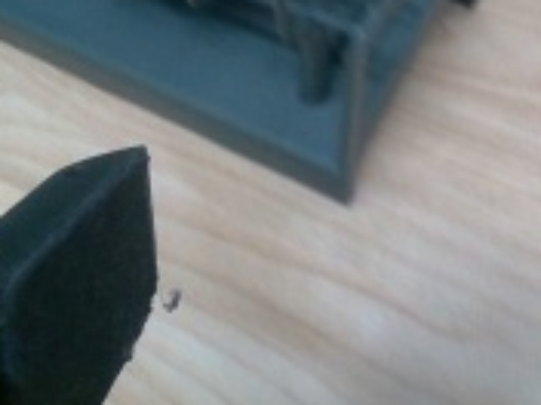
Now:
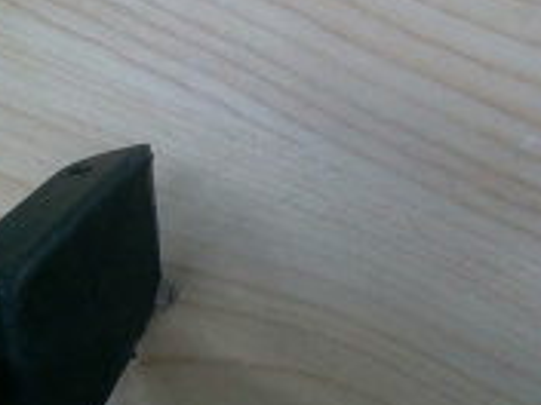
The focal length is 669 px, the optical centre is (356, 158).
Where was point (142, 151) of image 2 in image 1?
on the gripper
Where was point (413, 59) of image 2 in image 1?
out of view
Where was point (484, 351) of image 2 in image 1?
out of view
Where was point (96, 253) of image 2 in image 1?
on the gripper
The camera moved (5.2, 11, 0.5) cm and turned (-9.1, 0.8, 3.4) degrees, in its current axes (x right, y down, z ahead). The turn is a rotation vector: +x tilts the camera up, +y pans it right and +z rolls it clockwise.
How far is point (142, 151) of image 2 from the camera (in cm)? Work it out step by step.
Match in image 1: it moves with the camera, so can't triangulate
Depth by eye ~ 8.9 cm
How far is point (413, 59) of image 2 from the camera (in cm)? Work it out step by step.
Match in image 1: out of view, so can't triangulate
Depth by eye ~ 12.1 cm
